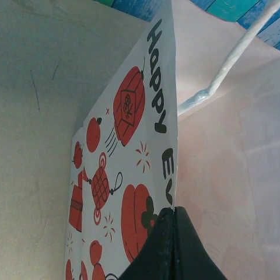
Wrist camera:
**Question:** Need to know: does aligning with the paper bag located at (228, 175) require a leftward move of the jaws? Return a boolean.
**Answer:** false

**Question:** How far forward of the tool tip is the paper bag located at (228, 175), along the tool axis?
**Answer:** 10.9 cm

